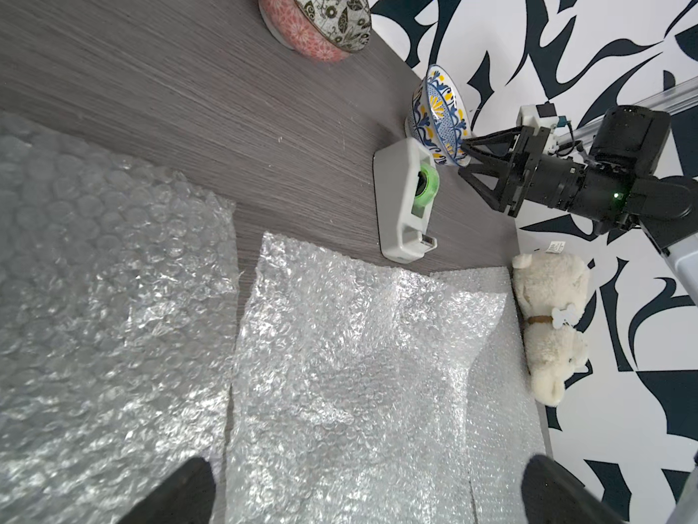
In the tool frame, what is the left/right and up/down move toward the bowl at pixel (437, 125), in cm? Right: 9 centimeters / up: 7 centimeters
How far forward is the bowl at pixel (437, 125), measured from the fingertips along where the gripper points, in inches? Around 15 inches
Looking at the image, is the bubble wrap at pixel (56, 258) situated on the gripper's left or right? Left
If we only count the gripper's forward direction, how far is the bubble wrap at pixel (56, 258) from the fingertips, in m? Around 0.08 meters
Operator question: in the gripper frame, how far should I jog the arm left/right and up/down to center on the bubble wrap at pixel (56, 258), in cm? Left: 14 centimeters / up: 3 centimeters
